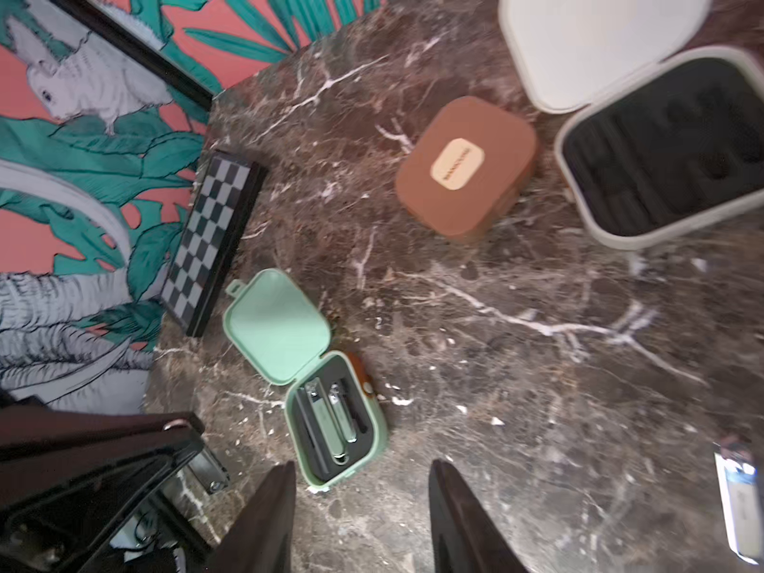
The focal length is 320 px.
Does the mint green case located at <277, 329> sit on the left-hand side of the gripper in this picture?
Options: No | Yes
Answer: Yes
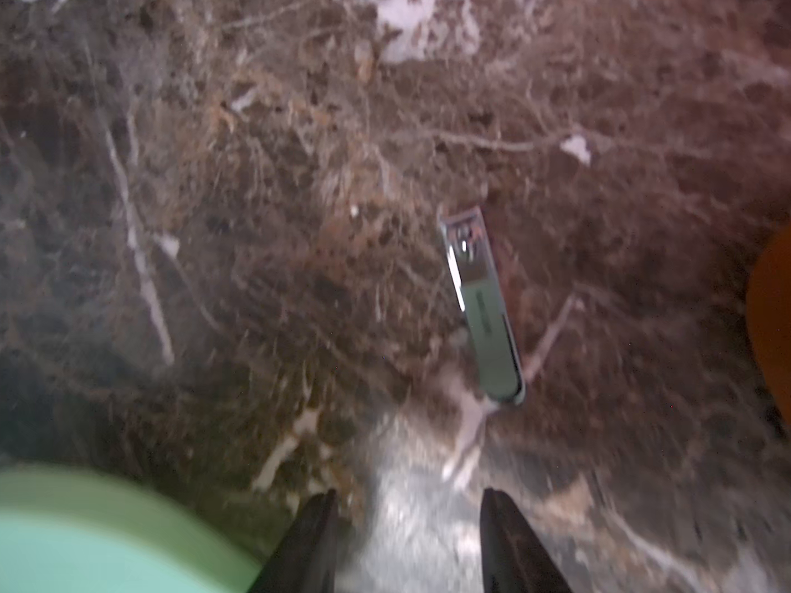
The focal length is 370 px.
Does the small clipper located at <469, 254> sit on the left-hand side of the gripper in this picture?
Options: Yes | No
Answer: No
